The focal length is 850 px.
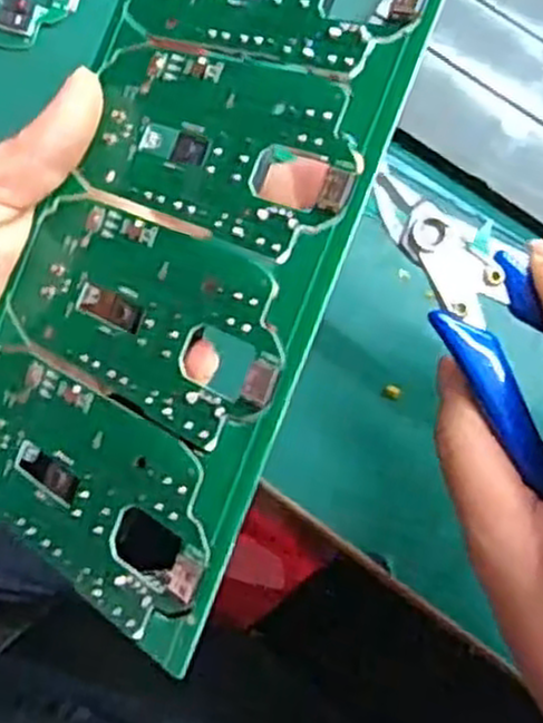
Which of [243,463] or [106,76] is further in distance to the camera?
[106,76]

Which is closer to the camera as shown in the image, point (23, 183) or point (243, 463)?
point (243, 463)

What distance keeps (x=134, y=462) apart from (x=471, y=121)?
202mm

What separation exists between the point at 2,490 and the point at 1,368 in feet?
0.118

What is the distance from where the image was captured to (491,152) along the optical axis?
0.335 m

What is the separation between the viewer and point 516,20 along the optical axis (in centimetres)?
33.7

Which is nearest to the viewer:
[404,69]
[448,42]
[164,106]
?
[404,69]

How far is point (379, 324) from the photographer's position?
33.5 centimetres

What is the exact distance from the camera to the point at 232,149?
0.217 m

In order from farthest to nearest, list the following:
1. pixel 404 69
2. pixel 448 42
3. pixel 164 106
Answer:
pixel 448 42 > pixel 164 106 > pixel 404 69

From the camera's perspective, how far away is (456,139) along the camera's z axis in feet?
1.100

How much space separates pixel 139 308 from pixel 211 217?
0.105 feet

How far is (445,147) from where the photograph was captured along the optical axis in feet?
1.104

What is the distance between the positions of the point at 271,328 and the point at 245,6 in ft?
0.301

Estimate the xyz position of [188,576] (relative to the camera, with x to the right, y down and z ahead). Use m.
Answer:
(-0.020, 0.049, 0.206)

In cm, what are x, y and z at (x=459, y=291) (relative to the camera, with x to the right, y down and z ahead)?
(5.6, -2.2, 25.7)

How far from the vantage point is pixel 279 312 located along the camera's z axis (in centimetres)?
20.3

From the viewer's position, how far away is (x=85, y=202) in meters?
0.244

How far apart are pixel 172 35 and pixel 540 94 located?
0.169 m

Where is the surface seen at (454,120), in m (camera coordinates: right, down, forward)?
(0.073, -0.097, 0.335)

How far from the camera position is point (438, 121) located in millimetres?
335
